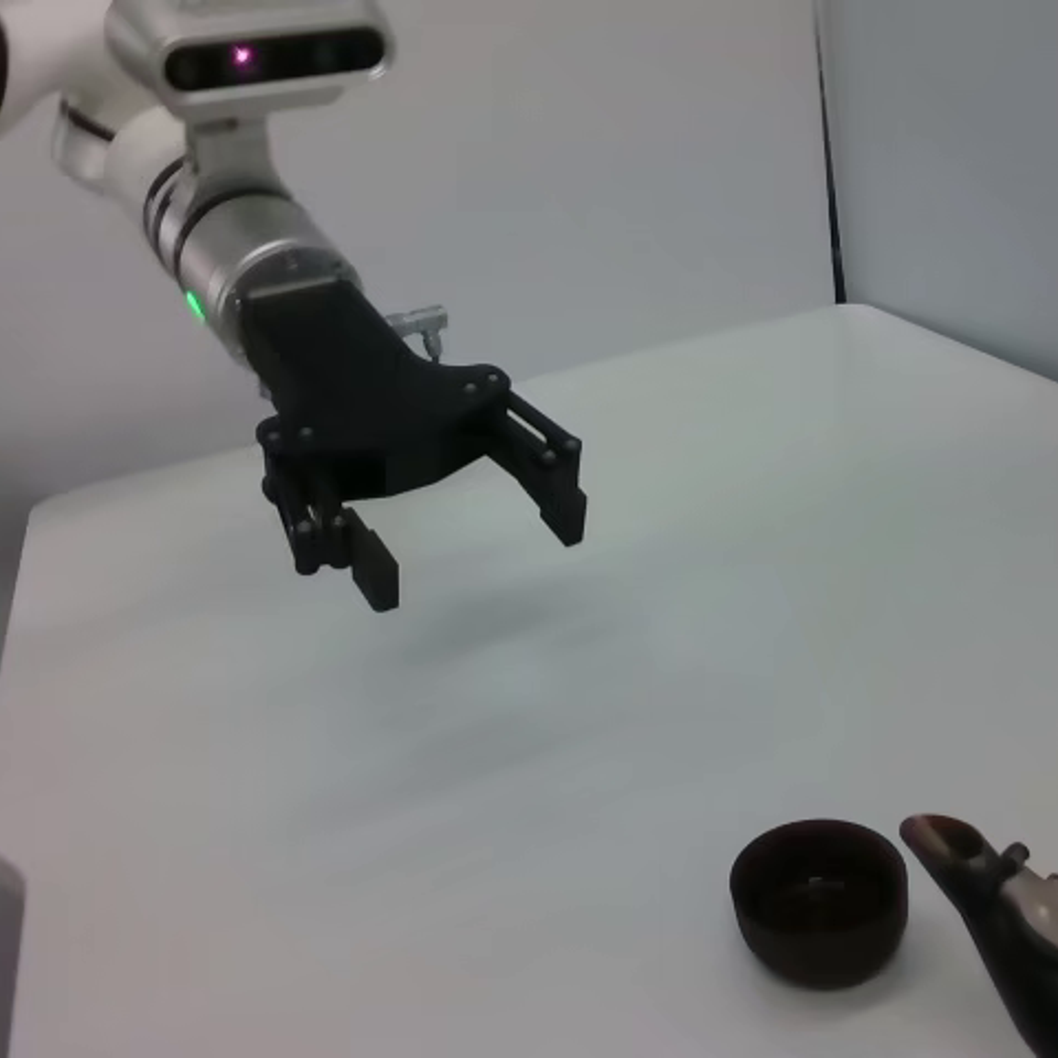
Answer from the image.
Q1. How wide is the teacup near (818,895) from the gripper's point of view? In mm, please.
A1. 49

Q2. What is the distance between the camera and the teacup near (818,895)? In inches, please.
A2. 15.7

